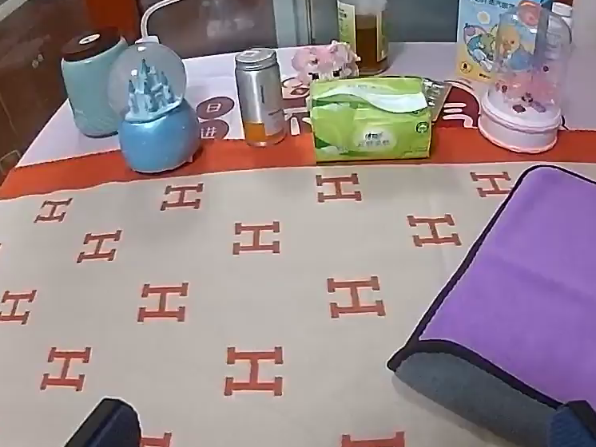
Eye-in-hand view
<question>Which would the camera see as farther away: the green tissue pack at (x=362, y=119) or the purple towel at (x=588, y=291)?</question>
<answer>green tissue pack</answer>
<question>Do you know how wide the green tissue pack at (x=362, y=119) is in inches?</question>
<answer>5.2</answer>
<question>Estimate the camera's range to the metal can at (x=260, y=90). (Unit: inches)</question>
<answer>21.1</answer>
